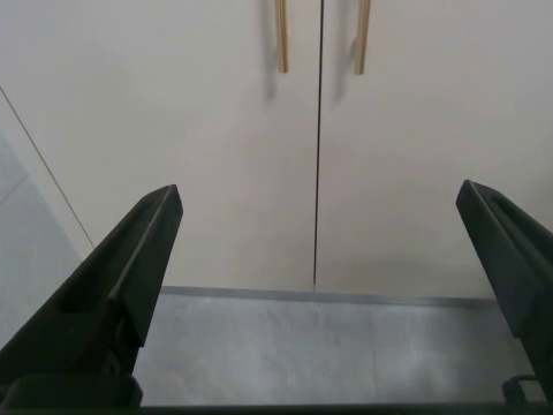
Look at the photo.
<question>what is distance of the point at (105, 151) to the camera
(in centimetres)</question>
<answer>50.2 cm</answer>
<question>The closed cabinet doors @ (319, 138) and the point at (498, 164): distance? (in centimetres)</question>
<answer>22.2 cm</answer>
<question>What's the 3D distance the point at (31, 183) to the point at (105, 151)? (in centimetres)</question>
<answer>14.1 cm</answer>
